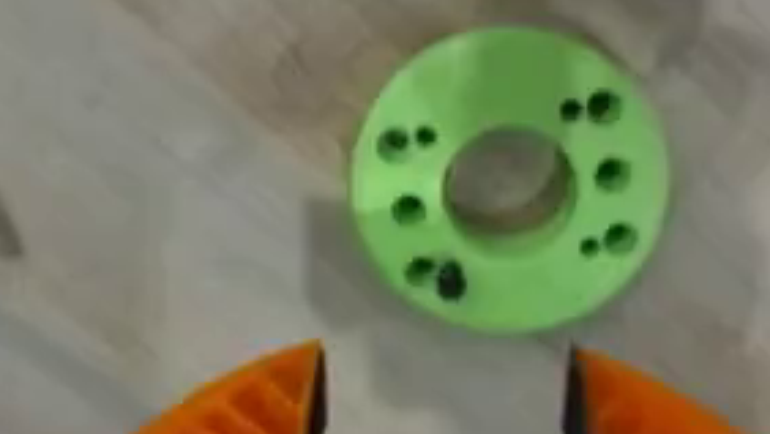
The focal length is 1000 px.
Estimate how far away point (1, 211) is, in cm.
30.2
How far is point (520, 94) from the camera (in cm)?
26.5
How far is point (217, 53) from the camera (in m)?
0.281
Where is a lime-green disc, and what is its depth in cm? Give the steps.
Location: (498, 77)
Opposite edges: (353, 180), (667, 180)
Span in the image = 667 - 353 = 314 px
Actual span: about 8.6 cm
Distance = focal length * actual span / span in the image = 1000 * 8.6 / 314 = 27.4 cm
